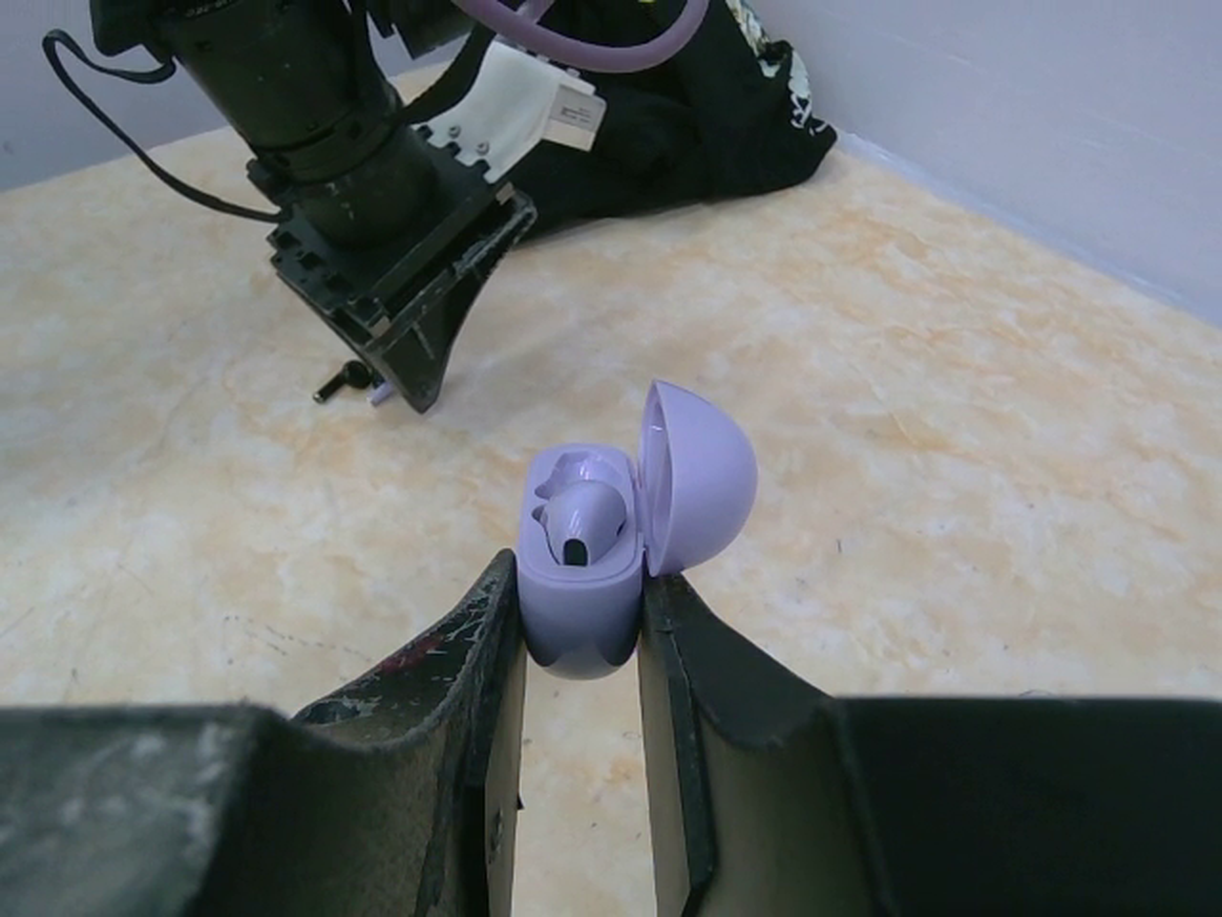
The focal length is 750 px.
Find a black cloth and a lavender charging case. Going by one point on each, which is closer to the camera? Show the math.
Black cloth: pixel (711, 125), depth ~ 52.1 cm
Lavender charging case: pixel (587, 539), depth ~ 11.8 cm
Compare the depths: 11.8 < 52.1
Closer: lavender charging case
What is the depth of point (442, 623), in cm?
10.7
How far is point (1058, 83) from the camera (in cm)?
50.4
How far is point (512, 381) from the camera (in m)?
0.425
